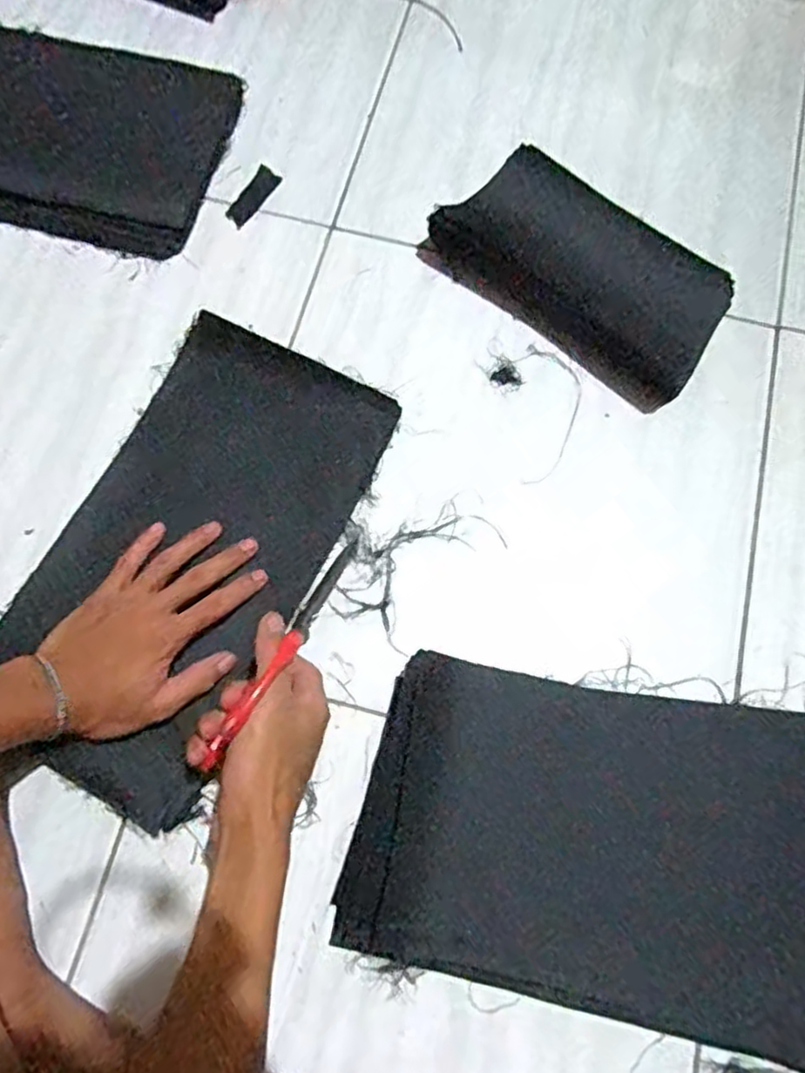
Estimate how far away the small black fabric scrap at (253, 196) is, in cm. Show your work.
Edges: (272, 171), (233, 223)
Actual span ≈ 6.0 cm
Span in the image = sqrt((272 - 233)^2 + (223 - 171)^2) = 65 px
Focal length ≈ 700 px
Depth = focal length * actual span / span in the image = 700 * 6.0 / 65 = 64.6 cm
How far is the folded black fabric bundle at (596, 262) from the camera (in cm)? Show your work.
Edges: (437, 208), (691, 377)
Actual span ≈ 25.8 cm
Span in the image = sqrt((691 - 437)^2 + (377 - 208)^2) = 305 px
Depth = focal length * actual span / span in the image = 700 * 25.8 / 305 = 59.2 cm
